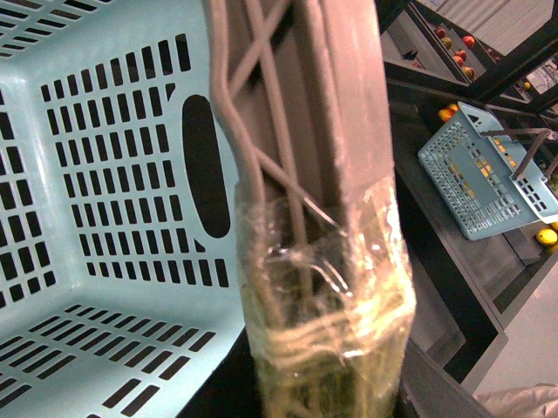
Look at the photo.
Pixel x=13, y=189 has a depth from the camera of 0.28 m.
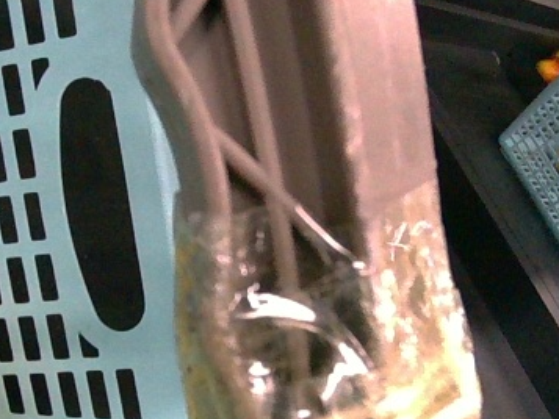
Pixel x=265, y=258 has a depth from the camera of 0.06 m.
